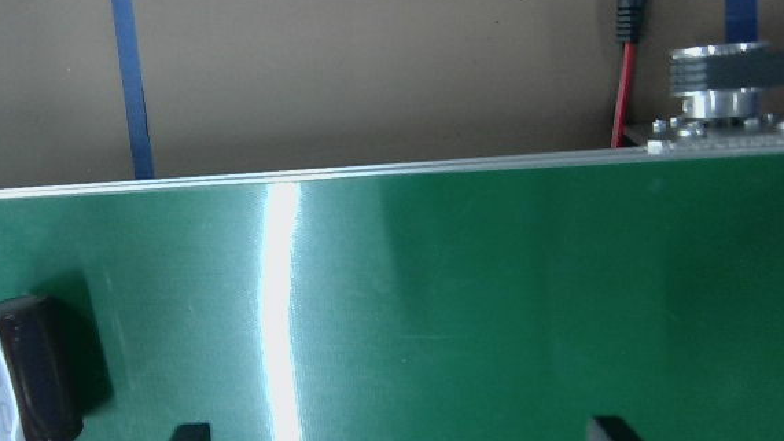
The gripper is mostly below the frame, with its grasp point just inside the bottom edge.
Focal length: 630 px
the capacitor relative to the jaws, all three axes please
[A] right 13.0 centimeters, up 0.5 centimeters, forward 6.2 centimeters
[B] left 13.0 centimeters, up 0.5 centimeters, forward 6.2 centimeters
-> B
